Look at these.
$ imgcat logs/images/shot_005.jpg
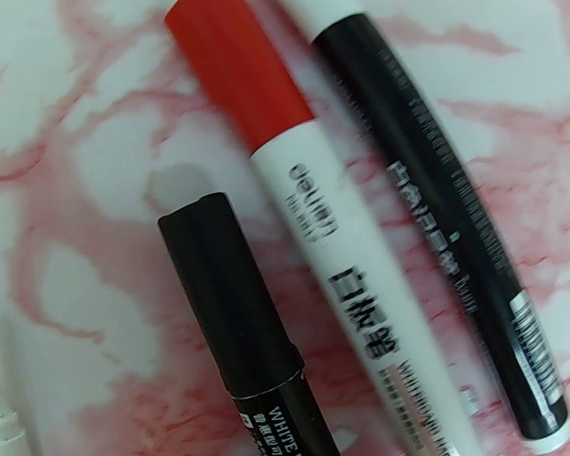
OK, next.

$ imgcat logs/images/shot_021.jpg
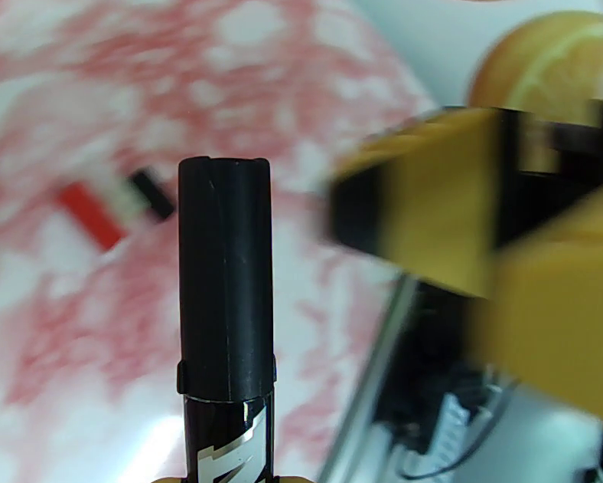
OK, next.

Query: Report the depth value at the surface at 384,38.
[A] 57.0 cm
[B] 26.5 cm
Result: A
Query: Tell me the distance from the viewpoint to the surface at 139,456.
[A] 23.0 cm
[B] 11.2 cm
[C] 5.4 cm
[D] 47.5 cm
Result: A
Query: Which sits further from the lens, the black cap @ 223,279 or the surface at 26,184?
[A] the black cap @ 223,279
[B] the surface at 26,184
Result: B
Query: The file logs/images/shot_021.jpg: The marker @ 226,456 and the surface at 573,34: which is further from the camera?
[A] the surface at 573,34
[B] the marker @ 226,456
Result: A
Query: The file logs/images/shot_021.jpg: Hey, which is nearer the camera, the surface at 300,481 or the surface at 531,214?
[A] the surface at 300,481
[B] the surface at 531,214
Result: A
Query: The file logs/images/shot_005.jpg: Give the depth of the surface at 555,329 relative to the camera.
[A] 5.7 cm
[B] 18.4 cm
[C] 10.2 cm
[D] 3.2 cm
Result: C
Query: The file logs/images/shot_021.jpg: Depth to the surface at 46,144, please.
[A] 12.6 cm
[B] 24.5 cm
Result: B
